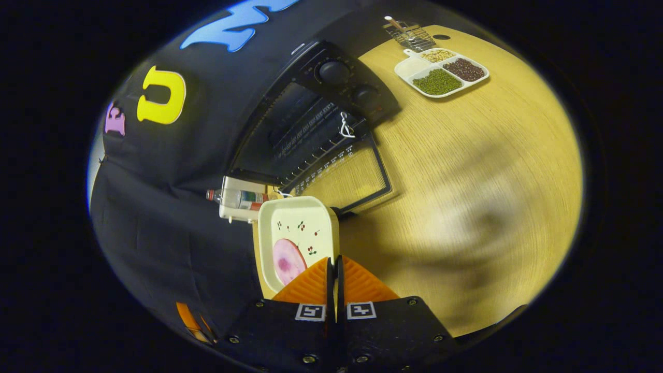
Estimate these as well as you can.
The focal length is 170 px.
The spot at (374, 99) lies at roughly 19.0 centimetres from the camera.
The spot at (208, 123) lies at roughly 49.2 centimetres from the camera.
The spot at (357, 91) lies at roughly 18.2 centimetres from the camera.
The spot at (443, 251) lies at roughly 15.4 centimetres from the camera.
